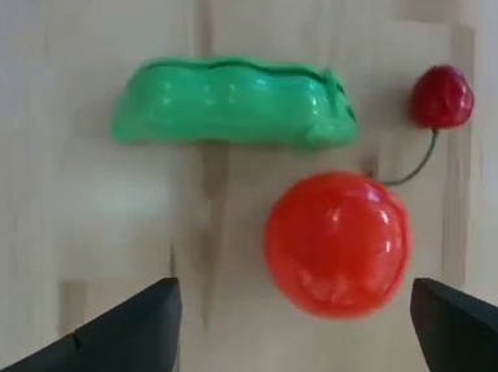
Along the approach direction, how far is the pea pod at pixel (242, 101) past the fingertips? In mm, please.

I'd say 54 millimetres.

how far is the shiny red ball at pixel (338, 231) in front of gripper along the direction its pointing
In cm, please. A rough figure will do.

That'd be 4 centimetres.

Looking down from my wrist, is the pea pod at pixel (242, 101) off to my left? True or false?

True

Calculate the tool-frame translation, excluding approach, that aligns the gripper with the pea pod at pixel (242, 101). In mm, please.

Move 20 millimetres to the left and 46 millimetres up.

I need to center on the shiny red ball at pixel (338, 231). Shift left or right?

That's right.

